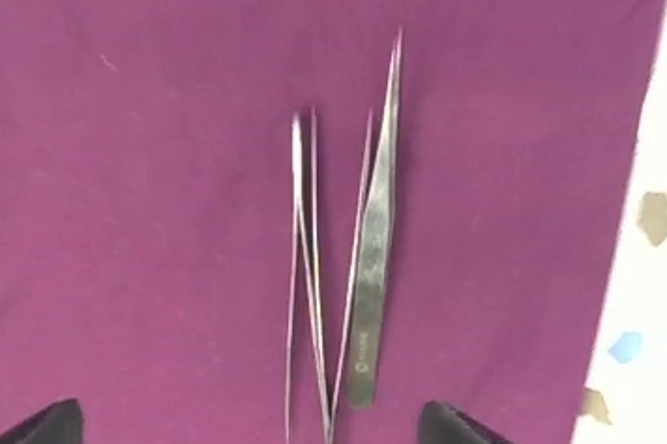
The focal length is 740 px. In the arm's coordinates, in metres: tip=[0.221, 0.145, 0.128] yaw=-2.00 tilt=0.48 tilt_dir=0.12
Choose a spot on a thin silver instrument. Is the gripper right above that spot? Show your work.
Thin silver instrument: at (381, 199)
Where the gripper would land: (343, 233)
Error right in the picture ≈ 0.012 m
Error up in the picture ≈ 0.014 m
Picture right, in the arm's axes = (cos(yaw), sin(yaw)) = (cos(-2.00), sin(-2.00)) = (-0.416, -0.909)
Picture up, in the arm's axes = (-sin(yaw), cos(yaw)) = (0.909, -0.416)
Move = error right × picture right + error up × picture up = 0.012 × (-0.416, -0.909) + 0.014 × (0.909, -0.416) = (0.008, -0.017) m
Target = tip + move = (0.221, 0.145) + (0.008, -0.017) = (0.229, 0.128) m
Length of the move = √(0.008² + (-0.017)²) = 0.019 m
Lined up (within 0.02 m)? 0.019 < 0.02, so yes
